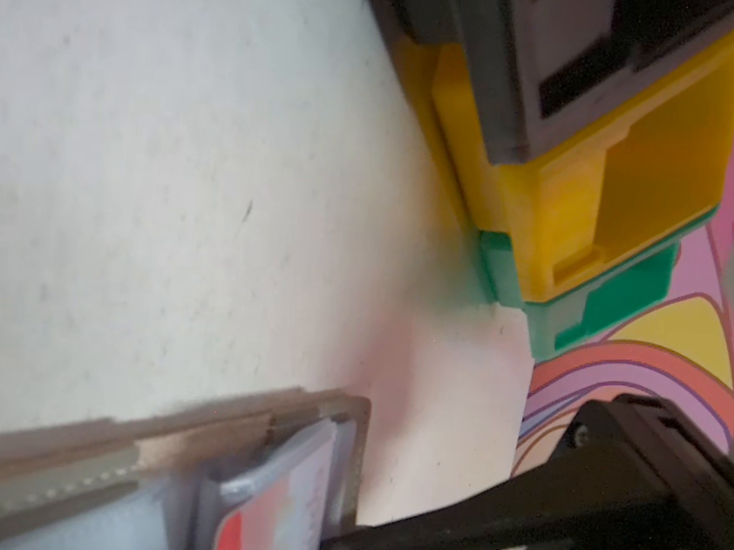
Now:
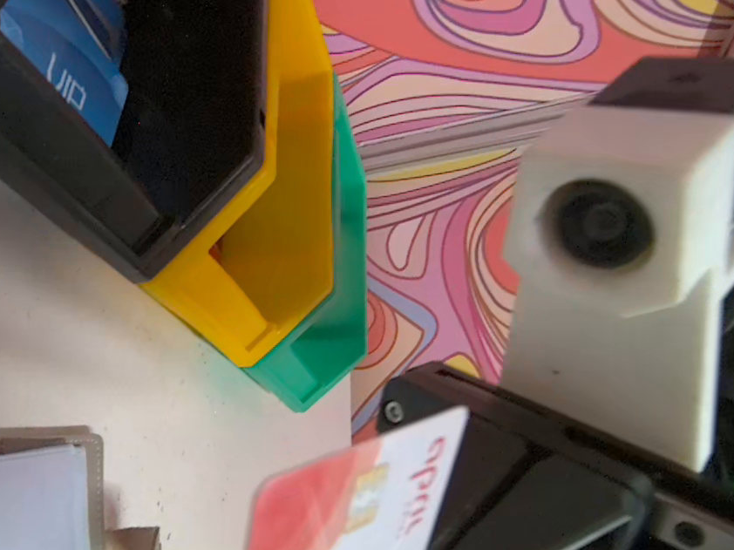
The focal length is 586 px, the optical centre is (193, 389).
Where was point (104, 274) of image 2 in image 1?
[410, 138]
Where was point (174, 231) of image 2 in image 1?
[625, 75]
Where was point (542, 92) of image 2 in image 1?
out of view
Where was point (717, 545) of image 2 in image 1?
moved
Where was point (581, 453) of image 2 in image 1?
moved
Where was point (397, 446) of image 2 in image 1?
moved
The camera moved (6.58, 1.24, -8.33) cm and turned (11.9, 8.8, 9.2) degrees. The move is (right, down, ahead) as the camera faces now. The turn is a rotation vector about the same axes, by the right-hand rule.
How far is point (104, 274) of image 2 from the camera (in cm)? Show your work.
In image 1: (410, 138)
Lens distortion: small, but non-square pixels can throw off triangulation
Estimated depth: about 26.3 cm
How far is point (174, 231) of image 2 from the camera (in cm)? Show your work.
In image 1: (625, 75)
Lens distortion: small, but non-square pixels can throw off triangulation
Estimated depth: about 22.3 cm
